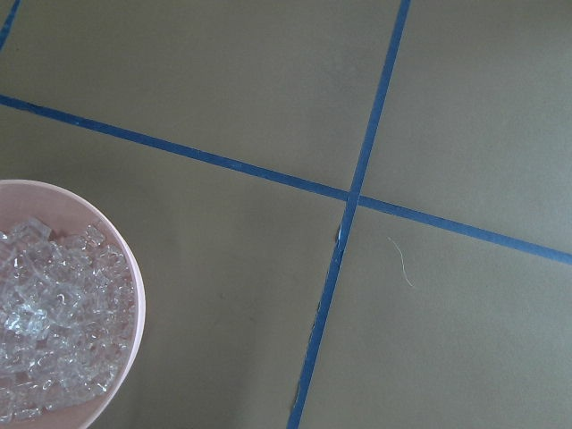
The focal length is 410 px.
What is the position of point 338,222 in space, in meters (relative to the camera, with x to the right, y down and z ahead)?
(0.050, 0.009, 0.404)

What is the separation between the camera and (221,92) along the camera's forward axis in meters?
0.427

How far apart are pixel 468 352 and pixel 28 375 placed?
382 mm

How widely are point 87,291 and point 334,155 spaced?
259mm

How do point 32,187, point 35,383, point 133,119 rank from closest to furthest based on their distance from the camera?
point 32,187, point 35,383, point 133,119

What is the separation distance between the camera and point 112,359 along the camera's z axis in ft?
1.105

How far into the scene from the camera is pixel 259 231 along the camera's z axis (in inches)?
15.77

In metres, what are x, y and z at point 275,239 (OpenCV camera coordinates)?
(-0.011, 0.025, 0.400)

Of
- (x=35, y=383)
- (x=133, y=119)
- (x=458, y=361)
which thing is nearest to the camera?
(x=35, y=383)

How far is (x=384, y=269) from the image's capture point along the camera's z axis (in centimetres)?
39.6

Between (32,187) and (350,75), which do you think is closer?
(32,187)

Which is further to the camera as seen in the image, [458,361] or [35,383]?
[458,361]

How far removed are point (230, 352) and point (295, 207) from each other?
0.149m

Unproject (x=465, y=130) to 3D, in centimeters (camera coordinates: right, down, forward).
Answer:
(18.2, -8.4, 42.3)

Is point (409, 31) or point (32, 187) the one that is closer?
point (32, 187)

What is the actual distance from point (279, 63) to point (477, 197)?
9.61 inches

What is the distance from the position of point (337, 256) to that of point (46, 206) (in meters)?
0.256

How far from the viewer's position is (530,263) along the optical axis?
15.73 inches

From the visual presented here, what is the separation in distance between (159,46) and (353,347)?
361 mm

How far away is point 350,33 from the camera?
0.441 meters

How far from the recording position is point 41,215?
35.0cm

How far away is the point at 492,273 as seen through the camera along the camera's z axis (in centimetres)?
39.7

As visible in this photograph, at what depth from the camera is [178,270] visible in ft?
1.288
